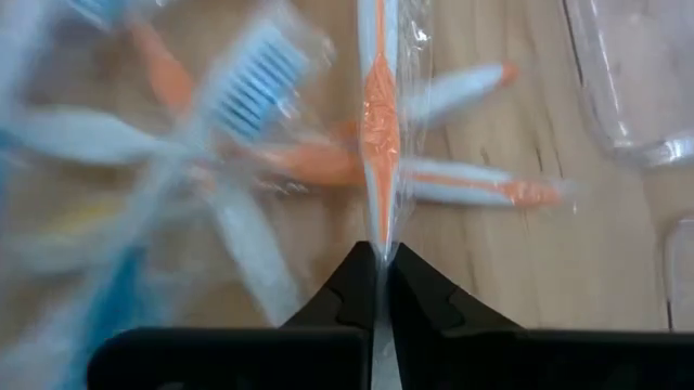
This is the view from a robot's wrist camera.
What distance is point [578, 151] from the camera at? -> 0.158 meters.
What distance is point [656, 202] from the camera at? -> 0.163 meters.
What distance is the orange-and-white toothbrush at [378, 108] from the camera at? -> 0.117 meters.
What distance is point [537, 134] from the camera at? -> 0.154 meters.
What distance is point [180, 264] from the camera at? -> 0.106 meters.
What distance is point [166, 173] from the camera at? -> 0.101 meters.
